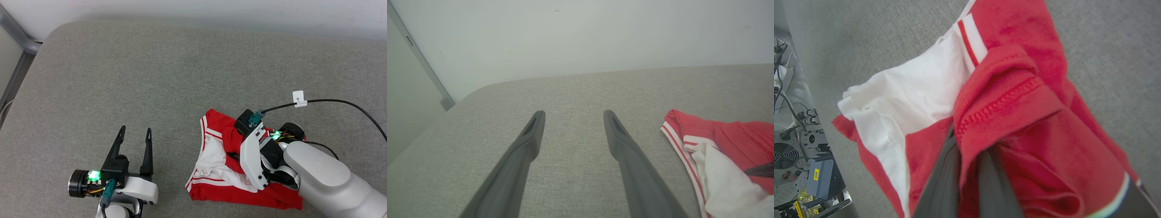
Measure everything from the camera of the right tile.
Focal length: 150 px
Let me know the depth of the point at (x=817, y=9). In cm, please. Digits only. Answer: 16.2
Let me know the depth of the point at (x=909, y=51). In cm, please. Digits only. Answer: 12.4
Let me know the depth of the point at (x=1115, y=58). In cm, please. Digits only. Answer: 8.9
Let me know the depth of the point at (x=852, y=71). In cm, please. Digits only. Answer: 14.1
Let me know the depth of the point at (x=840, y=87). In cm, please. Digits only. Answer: 14.9
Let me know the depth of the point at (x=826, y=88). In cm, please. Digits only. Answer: 16.3
